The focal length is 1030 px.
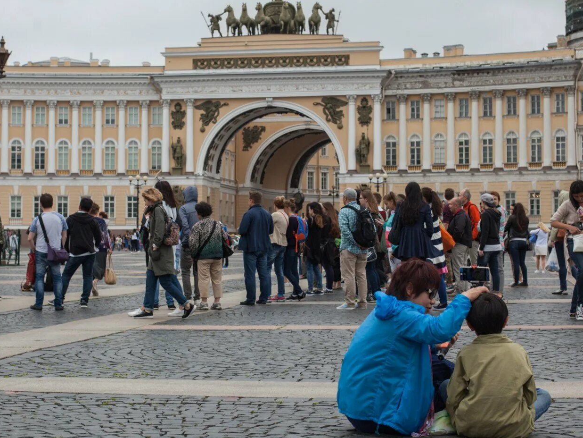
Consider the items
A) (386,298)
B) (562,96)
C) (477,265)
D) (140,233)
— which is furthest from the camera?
(562,96)

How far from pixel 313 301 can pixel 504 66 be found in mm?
50820

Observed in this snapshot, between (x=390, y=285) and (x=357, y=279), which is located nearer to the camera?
(x=390, y=285)

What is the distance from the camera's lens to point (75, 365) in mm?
9709

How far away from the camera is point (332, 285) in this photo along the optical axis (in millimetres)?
21607

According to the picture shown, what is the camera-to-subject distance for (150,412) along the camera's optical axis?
7.31 meters

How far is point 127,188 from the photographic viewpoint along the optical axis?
7089 cm

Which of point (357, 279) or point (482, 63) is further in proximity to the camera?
point (482, 63)

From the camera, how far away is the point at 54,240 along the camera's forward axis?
53.7ft

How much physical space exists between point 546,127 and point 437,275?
61770mm

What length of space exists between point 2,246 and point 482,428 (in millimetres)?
13096

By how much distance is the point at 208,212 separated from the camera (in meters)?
15.9

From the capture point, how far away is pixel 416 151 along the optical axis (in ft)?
225

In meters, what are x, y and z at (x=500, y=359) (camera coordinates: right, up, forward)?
(1.26, -0.84, 6.24)

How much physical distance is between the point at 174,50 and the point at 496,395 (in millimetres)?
65445

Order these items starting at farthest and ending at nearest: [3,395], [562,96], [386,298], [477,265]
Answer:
[562,96] > [477,265] > [3,395] > [386,298]

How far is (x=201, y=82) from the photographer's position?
69277mm

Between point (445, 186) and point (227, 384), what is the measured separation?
196 feet

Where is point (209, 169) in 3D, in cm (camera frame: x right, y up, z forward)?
(-560, 340, 7050)

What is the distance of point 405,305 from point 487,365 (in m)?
0.61

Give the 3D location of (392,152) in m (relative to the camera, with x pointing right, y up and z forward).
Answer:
(6.72, 4.44, 68.76)

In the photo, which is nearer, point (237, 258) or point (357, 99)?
point (237, 258)

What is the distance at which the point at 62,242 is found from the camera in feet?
54.5
